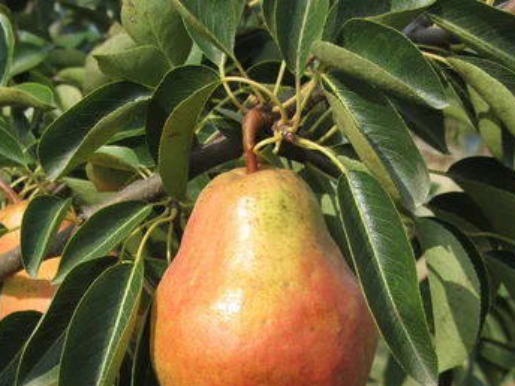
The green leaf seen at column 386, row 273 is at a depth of 58.9 cm.
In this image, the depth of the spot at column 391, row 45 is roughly 58.2 cm.
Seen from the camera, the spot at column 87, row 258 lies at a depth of 62.9 cm.
